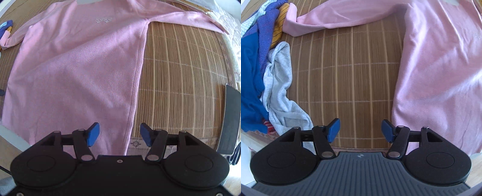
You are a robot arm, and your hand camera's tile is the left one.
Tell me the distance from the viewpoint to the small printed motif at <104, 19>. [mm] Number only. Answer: 206
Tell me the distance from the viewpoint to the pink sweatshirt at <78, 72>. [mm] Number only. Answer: 187
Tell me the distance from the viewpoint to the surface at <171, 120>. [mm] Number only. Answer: 169
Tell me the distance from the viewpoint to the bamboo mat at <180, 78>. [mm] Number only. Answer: 179
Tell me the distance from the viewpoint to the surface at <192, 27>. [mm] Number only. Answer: 192
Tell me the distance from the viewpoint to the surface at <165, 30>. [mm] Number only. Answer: 194
